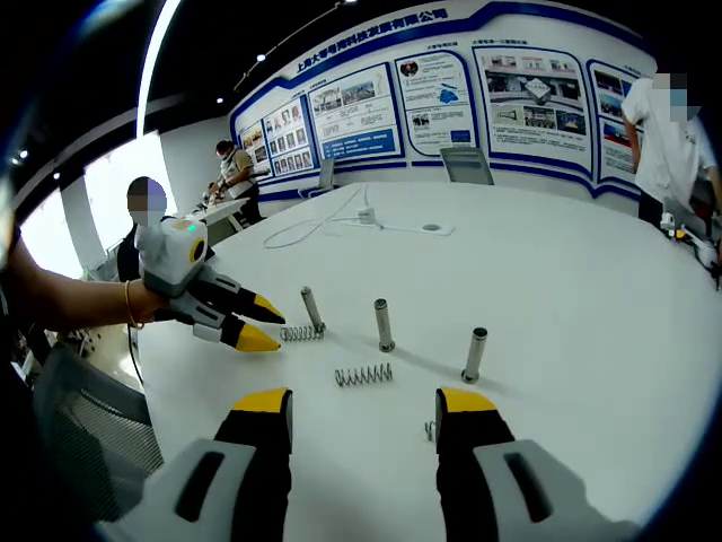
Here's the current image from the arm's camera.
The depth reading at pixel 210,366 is 23.9 centimetres.
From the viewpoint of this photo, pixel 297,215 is 82.7 centimetres away.
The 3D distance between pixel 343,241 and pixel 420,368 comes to 36.3 centimetres.
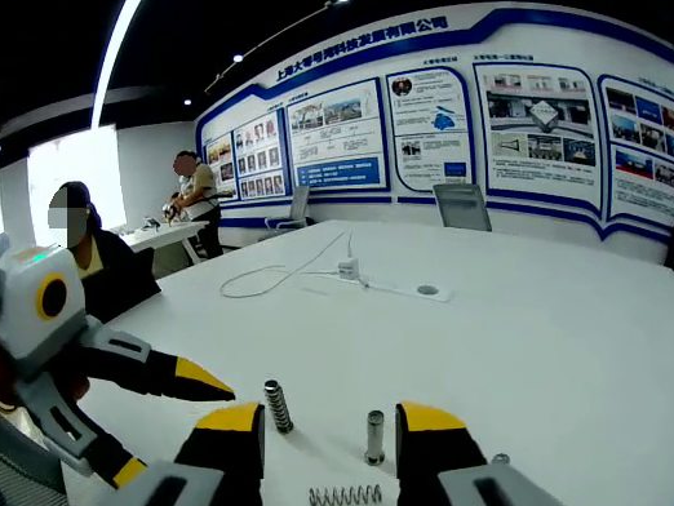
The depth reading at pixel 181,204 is 227.2 centimetres.
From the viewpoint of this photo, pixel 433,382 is 25.0 centimetres away.
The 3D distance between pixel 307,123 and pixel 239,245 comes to 235.2 centimetres.
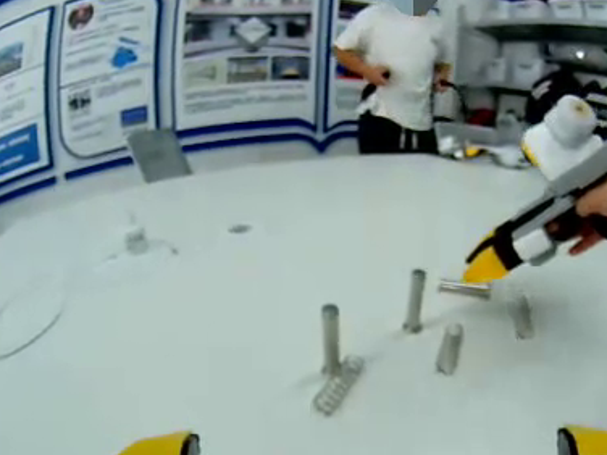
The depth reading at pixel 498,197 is 71.6 centimetres.
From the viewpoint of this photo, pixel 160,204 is 75.3 centimetres away.
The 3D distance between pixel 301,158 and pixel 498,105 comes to 195.6 centimetres.
